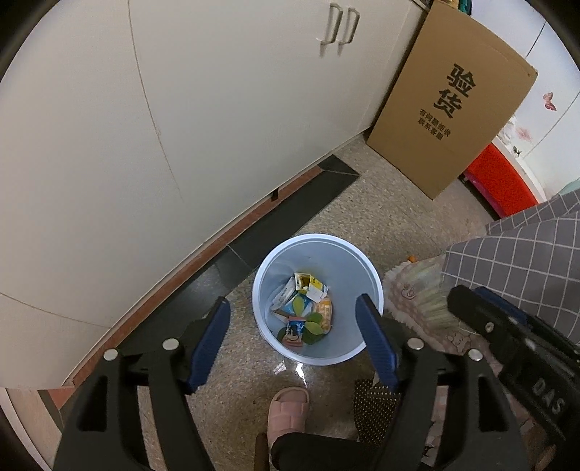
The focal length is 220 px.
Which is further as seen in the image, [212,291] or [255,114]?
[212,291]

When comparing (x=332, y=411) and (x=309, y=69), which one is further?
(x=332, y=411)

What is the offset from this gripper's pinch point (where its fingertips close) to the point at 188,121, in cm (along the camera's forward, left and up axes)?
(13.6, 15.1, 21.1)

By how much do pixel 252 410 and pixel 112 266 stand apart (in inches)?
20.05

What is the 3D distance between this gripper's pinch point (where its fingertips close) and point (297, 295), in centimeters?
46.3

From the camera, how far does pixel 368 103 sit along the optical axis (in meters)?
0.697

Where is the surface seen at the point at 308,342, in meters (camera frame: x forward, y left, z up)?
(0.554, -0.045, -0.269)

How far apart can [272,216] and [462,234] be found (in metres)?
0.899

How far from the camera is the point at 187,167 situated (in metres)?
0.337

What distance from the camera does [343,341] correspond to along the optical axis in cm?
43.2

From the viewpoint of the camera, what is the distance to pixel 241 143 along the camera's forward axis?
1.321 ft

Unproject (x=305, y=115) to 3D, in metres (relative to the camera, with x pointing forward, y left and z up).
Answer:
(0.487, -0.034, 0.313)

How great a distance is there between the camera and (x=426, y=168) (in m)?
0.820

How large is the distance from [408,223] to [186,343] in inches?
35.73

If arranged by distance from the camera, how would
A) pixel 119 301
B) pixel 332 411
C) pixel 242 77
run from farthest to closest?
pixel 332 411, pixel 119 301, pixel 242 77

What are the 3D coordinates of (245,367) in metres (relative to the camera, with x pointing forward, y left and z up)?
(0.537, 0.127, -0.346)

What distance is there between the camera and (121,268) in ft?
1.164

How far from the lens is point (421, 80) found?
565 millimetres

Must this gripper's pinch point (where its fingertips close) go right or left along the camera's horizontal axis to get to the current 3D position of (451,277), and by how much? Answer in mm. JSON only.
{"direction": "right", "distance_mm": 269}

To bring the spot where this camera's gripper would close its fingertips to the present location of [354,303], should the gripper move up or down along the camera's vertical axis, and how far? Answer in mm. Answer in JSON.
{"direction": "down", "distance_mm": 109}

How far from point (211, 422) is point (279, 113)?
2.664 ft

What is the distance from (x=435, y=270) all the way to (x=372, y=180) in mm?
612

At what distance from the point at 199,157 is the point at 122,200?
15.0 centimetres

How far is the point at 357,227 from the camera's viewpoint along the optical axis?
76.4 centimetres

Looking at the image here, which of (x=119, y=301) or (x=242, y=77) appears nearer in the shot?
(x=242, y=77)

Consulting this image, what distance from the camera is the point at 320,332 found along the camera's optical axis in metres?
0.559

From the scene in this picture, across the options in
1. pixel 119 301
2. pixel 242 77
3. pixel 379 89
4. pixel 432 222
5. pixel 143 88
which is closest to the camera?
pixel 143 88
